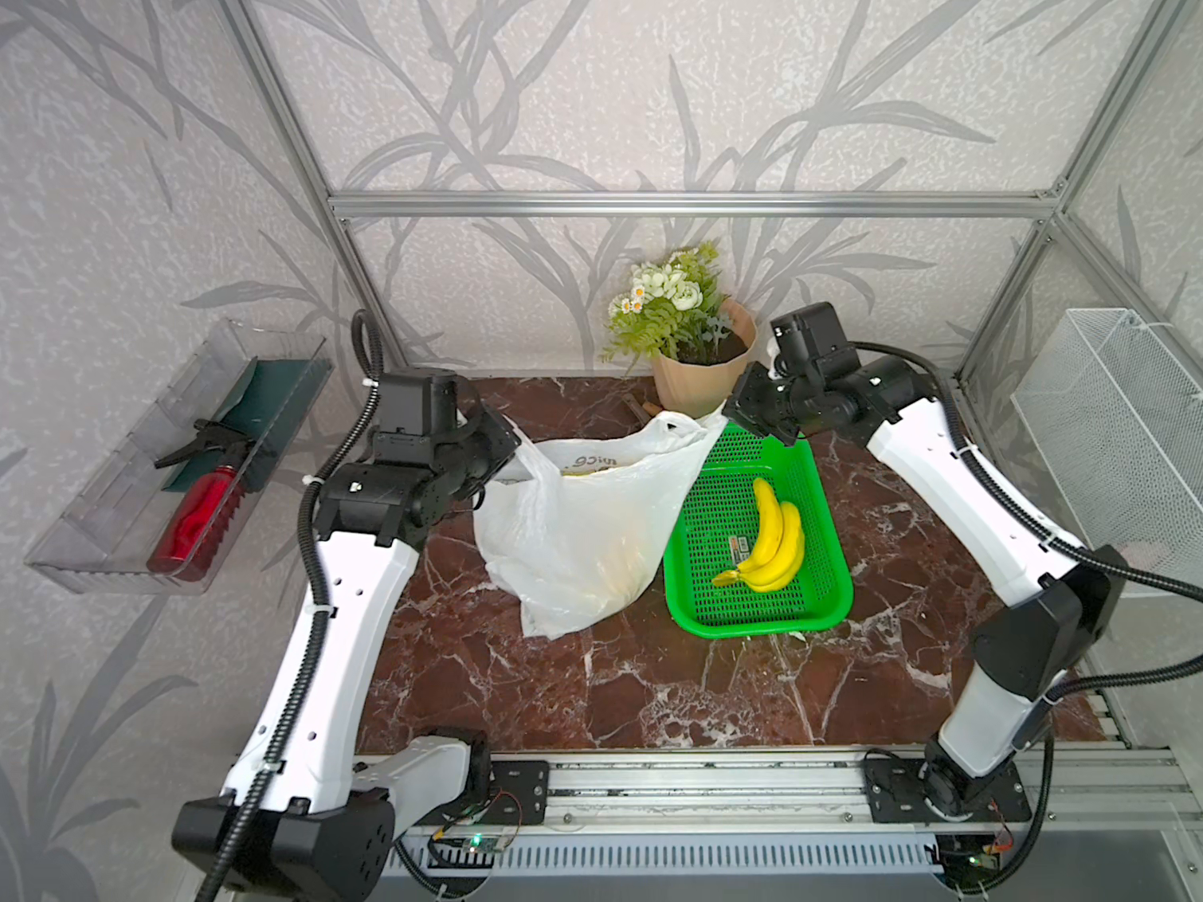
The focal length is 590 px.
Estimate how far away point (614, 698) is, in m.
0.829
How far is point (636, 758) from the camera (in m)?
0.779
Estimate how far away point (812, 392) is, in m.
0.616
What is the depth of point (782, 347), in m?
0.619
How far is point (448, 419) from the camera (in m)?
0.548
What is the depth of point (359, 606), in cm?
42.3
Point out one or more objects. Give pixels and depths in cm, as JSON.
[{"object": "dark green flat board", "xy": [269, 395], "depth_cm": 77.8}, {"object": "green plant with white flowers", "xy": [674, 305], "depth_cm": 92.6}, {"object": "red black brush tool", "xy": [193, 530], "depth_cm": 59.8}]
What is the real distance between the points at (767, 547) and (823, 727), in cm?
25.1
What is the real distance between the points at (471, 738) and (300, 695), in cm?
31.4
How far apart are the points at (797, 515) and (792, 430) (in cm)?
24.2
